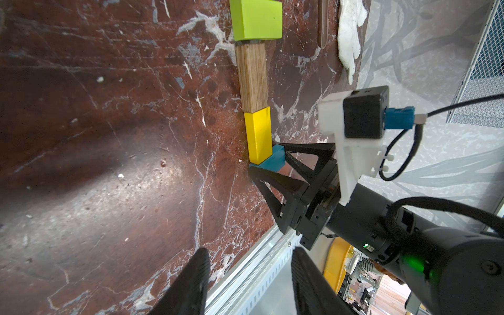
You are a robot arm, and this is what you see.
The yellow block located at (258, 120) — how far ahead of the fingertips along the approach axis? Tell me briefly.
131mm from the fingertips.
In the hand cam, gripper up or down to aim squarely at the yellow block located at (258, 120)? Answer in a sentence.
That's a move up.
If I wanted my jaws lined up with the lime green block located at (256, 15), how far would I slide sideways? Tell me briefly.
Approximately 5mm right.
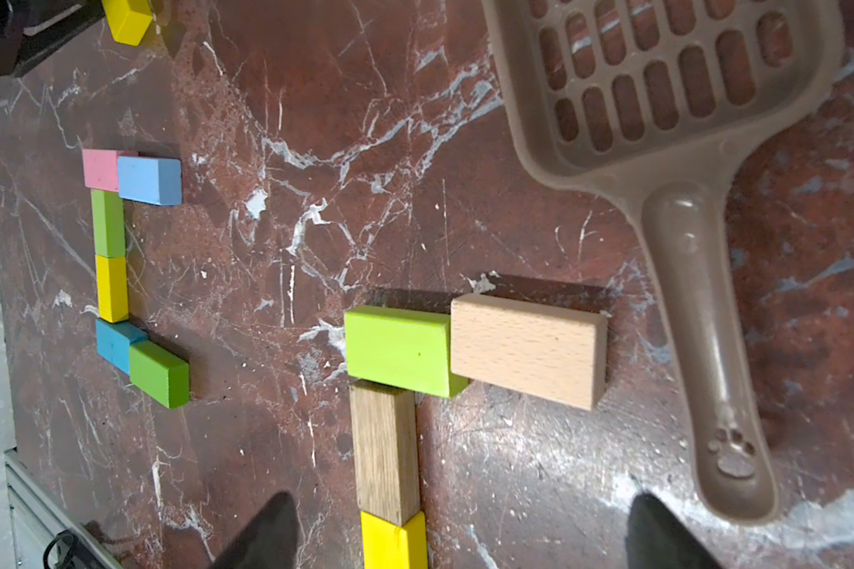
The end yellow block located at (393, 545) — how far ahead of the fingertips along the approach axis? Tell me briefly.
78mm from the fingertips.
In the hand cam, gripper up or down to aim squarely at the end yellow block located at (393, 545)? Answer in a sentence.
That's a move down.
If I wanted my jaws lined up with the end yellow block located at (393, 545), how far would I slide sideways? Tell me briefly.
Approximately 33mm left.
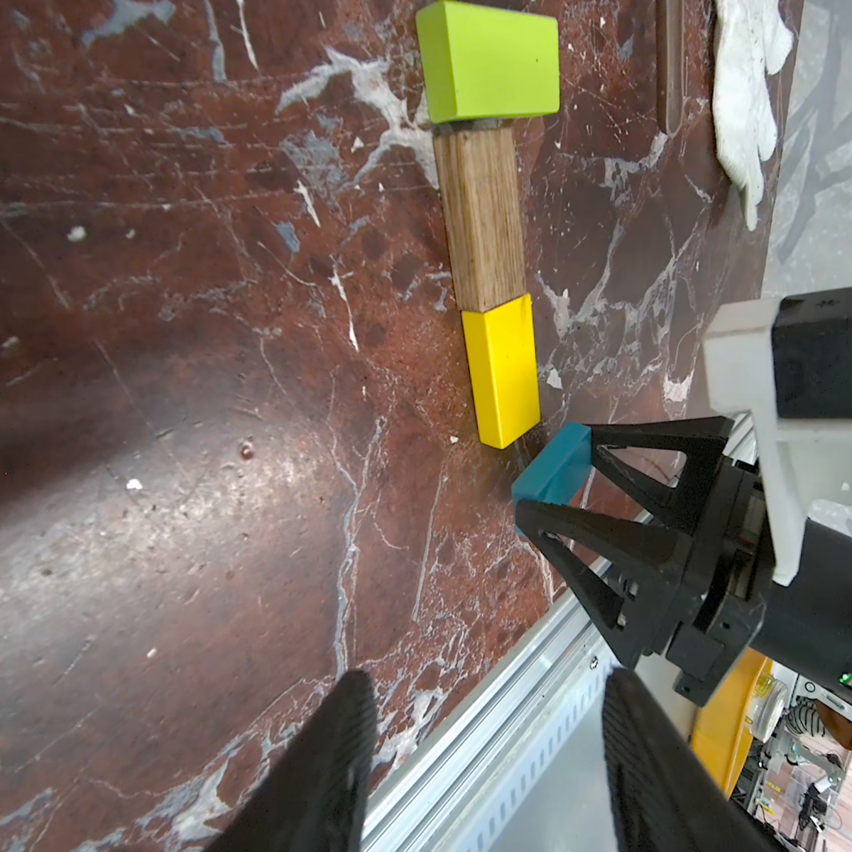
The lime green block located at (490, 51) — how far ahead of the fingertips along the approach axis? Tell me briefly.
141mm from the fingertips.
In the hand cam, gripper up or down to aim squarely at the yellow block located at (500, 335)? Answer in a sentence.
That's a move up.
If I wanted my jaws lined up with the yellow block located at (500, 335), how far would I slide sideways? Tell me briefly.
Approximately 5mm right.
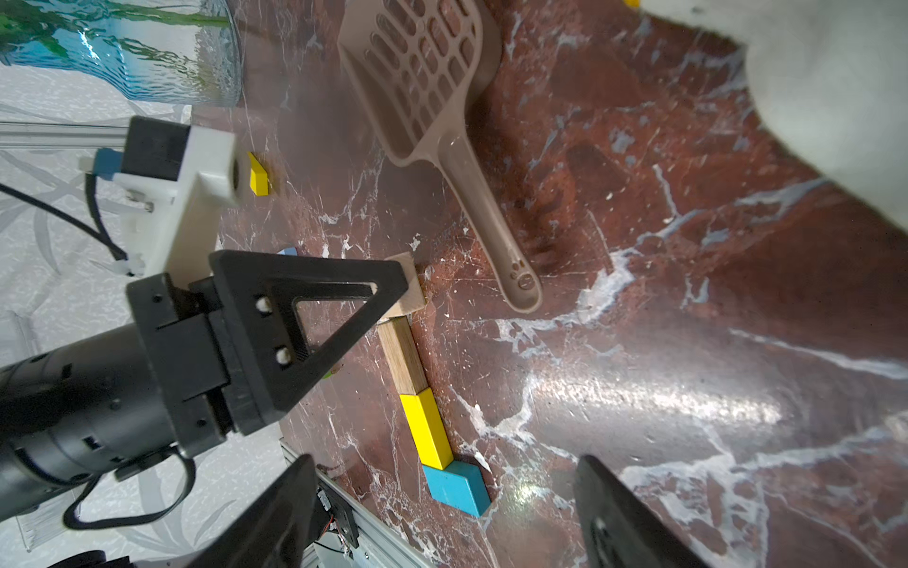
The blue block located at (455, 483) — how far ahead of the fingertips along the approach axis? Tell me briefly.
96mm from the fingertips.
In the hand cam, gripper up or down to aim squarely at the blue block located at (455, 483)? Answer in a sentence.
That's a move down.
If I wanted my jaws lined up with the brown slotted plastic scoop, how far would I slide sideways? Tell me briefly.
Approximately 15mm left.
